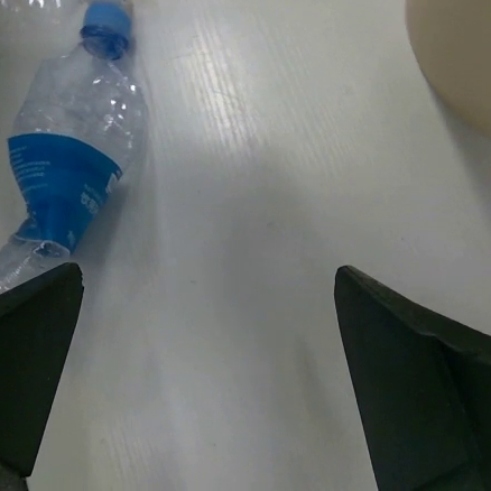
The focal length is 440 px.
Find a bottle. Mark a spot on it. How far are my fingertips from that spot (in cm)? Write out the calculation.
Where the fingertips would meet: pixel (205, 275), depth: about 14.9 cm
Bottle: pixel (80, 126), depth: about 26.6 cm
Forward = object depth - fingertip depth = 26.6 - 14.9 = 11.7 cm
Right of the fingertips: about -8.1 cm
Down from the fingertips: about -7.5 cm
Straight-line distance = sqrt(forward^2 + right^2 + down^2) = sqrt(11.7^2 + (-8.1)^2 + (-7.5)^2) = 16.1 cm
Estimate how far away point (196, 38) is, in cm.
31.4
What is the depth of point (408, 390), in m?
0.088
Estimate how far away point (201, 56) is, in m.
0.311
